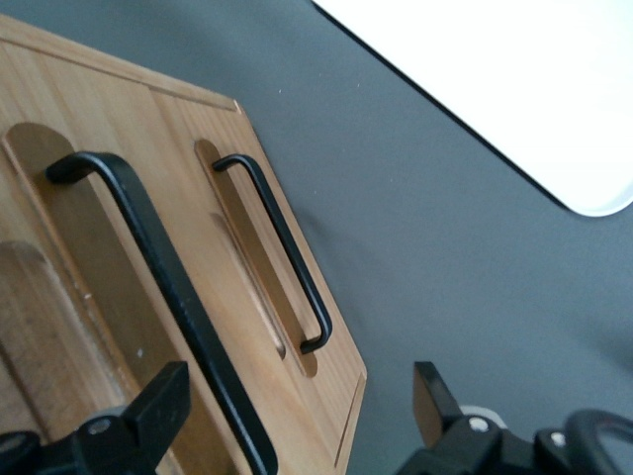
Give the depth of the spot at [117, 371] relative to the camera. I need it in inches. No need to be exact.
6 inches, roughly.
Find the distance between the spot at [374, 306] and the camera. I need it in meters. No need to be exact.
It's roughly 0.43 meters from the lens.
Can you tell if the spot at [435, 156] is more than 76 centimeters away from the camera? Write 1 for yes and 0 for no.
0
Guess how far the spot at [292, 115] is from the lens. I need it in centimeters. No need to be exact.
Approximately 40 centimeters.
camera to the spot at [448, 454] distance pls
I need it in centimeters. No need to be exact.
I'd estimate 8 centimeters.
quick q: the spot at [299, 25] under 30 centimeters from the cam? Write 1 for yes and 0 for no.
0
